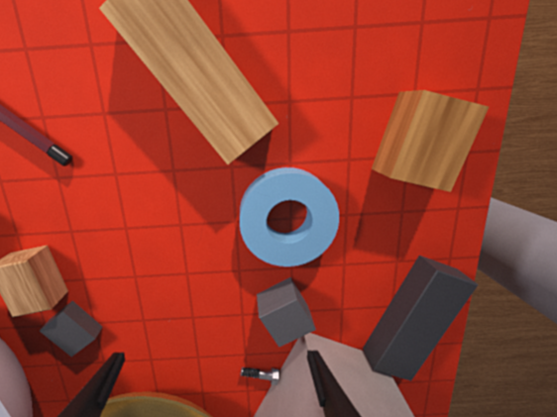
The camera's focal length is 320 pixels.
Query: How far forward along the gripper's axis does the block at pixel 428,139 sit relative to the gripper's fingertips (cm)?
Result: The forward offset of the block at pixel 428,139 from the gripper's fingertips along the gripper's axis is 8.2 centimeters.
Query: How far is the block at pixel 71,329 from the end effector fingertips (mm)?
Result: The Euclidean distance from the gripper fingertips to the block at pixel 71,329 is 168 millimeters.
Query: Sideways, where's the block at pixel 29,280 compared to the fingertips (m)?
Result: The side-to-side move that centers the gripper on the block at pixel 29,280 is 0.137 meters left.
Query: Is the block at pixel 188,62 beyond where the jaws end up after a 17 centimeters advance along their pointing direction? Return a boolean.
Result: False
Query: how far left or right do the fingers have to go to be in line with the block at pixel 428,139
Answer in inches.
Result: Laterally, the block at pixel 428,139 lies away from the gripper tips by 4.9 inches right.
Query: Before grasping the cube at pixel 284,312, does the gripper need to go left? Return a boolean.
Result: False
